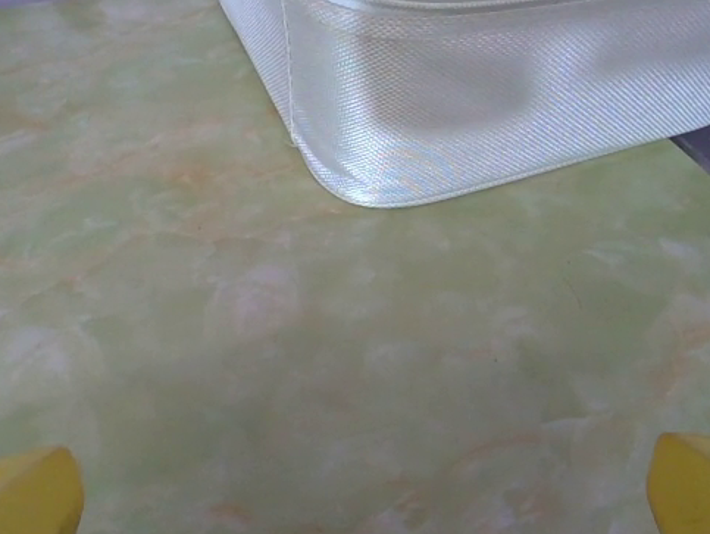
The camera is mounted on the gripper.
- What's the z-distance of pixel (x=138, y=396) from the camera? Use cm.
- roughly 18.1 centimetres
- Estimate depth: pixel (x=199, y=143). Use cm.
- roughly 26.3 centimetres
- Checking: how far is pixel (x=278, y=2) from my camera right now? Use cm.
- roughly 21.2 centimetres
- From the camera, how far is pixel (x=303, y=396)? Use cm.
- roughly 18.1 centimetres
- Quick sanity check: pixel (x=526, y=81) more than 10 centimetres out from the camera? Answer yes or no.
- yes
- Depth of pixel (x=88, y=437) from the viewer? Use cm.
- roughly 17.2 centimetres
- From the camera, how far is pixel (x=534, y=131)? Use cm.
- roughly 22.4 centimetres
